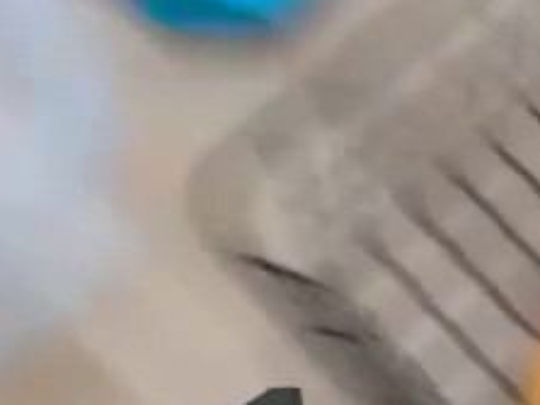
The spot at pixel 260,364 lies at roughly 0.333 meters from the camera.
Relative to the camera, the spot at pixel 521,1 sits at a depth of 0.381 meters.
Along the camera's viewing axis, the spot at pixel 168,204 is 0.357 meters out.
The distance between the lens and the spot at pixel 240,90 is 0.373 meters.
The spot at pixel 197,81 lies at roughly 0.375 meters from the camera.
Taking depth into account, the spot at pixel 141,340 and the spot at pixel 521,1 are 0.239 meters apart.
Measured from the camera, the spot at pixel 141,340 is 0.339 meters away.
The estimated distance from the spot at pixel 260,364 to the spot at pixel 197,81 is 0.132 meters.
